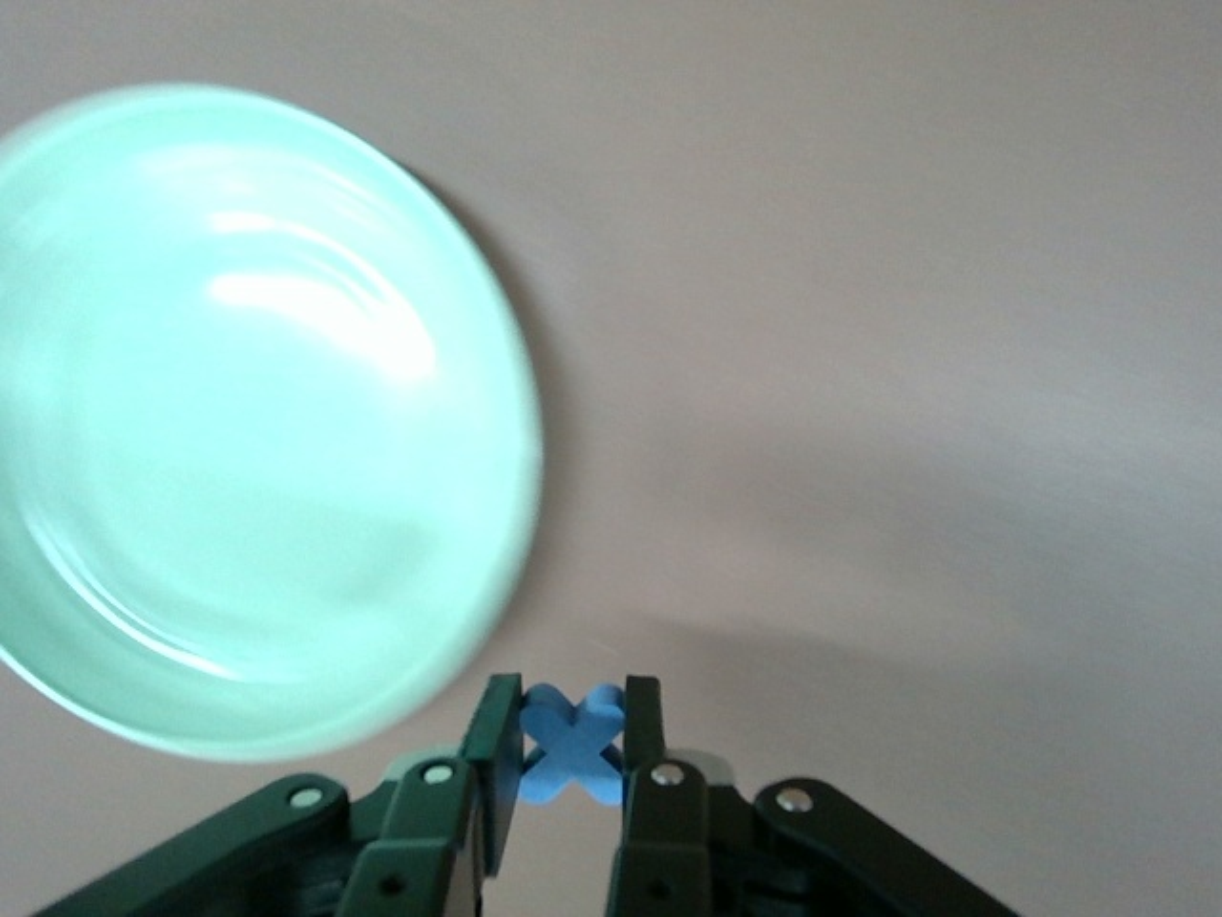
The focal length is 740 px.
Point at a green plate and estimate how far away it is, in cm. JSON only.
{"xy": [273, 449], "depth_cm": 23.7}
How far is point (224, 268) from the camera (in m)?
0.232
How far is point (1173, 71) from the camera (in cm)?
21.1
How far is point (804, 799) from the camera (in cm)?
10.9
